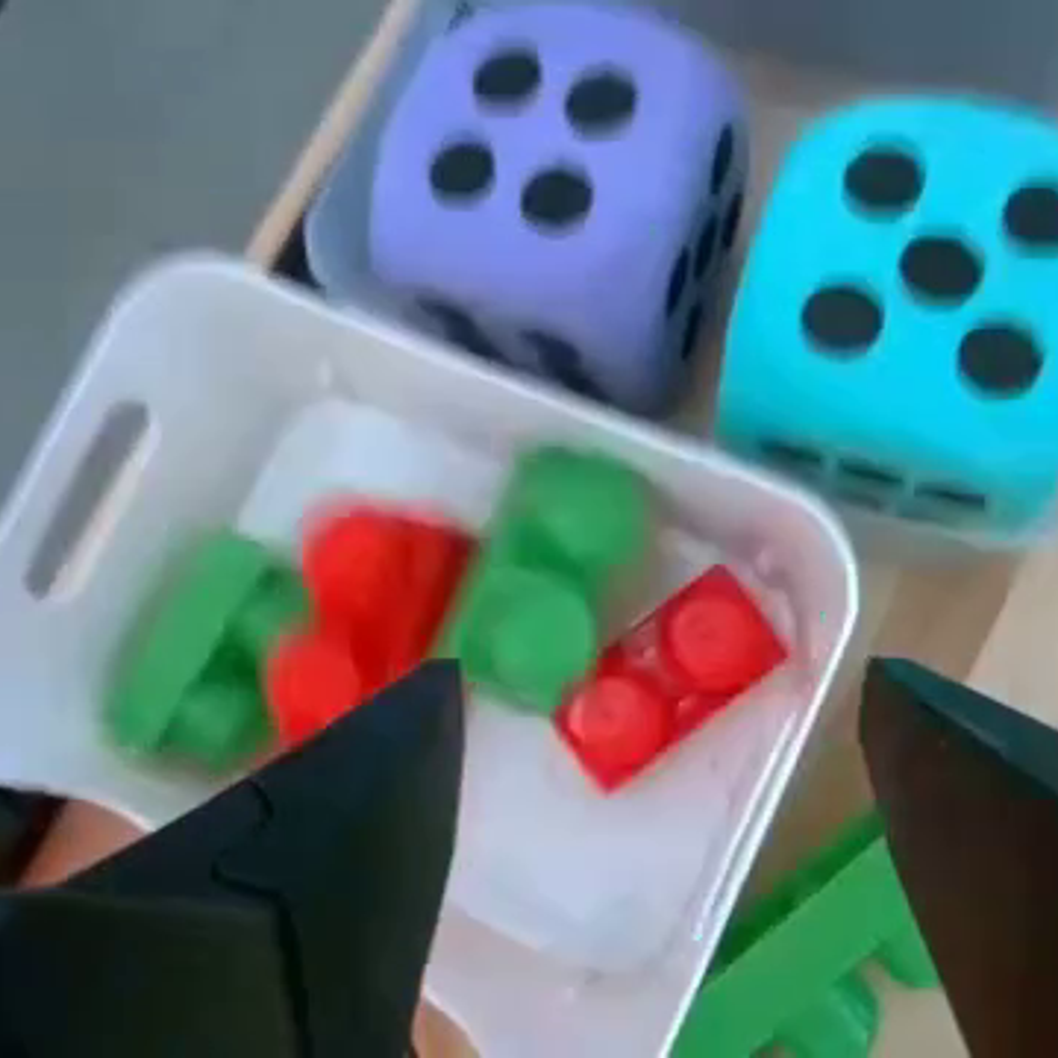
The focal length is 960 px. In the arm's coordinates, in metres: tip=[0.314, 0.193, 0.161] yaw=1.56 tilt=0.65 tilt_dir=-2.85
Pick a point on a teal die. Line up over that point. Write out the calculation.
Teal die: pixel (936, 280)
Spot straight below the gripper: (763, 758)
Error right in the picture ~ 0.045 m
Error up in the picture ~ 0.092 m
Picture right, in the arm's axes = (cos(yaw), sin(yaw)) = (cos(1.56), sin(1.56)) = (0.011, 1.000)
Picture up, in the arm's axes = (-sin(yaw), cos(yaw)) = (-1.000, 0.011)
Move = error right * picture right + error up * picture up = 0.045 * (0.011, 1.000) + 0.092 * (-1.000, 0.011) = (-0.092, 0.046) m
Target = tip + move = (0.314, 0.193) + (-0.092, 0.046) = (0.222, 0.239) m
Distance to move = sqrt((-0.092)**2 + 0.046**2) = 0.103 m
Lined up to begin with (within 0.02 m)? 0.103 >= 0.02, so no
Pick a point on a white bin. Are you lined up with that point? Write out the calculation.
White bin: pixel (86, 504)
Spot straight below the gripper: (763, 758)
Error right in the picture ~ -0.175 m
Error up in the picture ~ 0.067 m
Picture right, in the arm's axes = (cos(yaw), sin(yaw)) = (cos(1.56), sin(1.56)) = (0.011, 1.000)
Picture up, in the arm's axes = (-sin(yaw), cos(yaw)) = (-1.000, 0.011)
Move = error right * picture right + error up * picture up = -0.175 * (0.011, 1.000) + 0.067 * (-1.000, 0.011) = (-0.069, -0.174) m
Target = tip + move = (0.314, 0.193) + (-0.069, -0.174) = (0.245, 0.019) m
Distance to move = sqrt((-0.069)**2 + (-0.174)**2) = 0.187 m
Lined up (within 0.02 m)? 0.187 >= 0.02, so no
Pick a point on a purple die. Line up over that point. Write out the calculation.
Purple die: pixel (539, 180)
Spot straight below the gripper: (763, 758)
Error right in the picture ~ -0.039 m
Error up in the picture ~ 0.127 m
Picture right, in the arm's axes = (cos(yaw), sin(yaw)) = (cos(1.56), sin(1.56)) = (0.011, 1.000)
Picture up, in the arm's axes = (-sin(yaw), cos(yaw)) = (-1.000, 0.011)
Move = error right * picture right + error up * picture up = -0.039 * (0.011, 1.000) + 0.127 * (-1.000, 0.011) = (-0.127, -0.038) m
Target = tip + move = (0.314, 0.193) + (-0.127, -0.038) = (0.187, 0.155) m
Distance to move = sqrt((-0.127)**2 + (-0.038)**2) = 0.133 m
Lined up to begin with (within 0.02 m)? 0.133 >= 0.02, so no
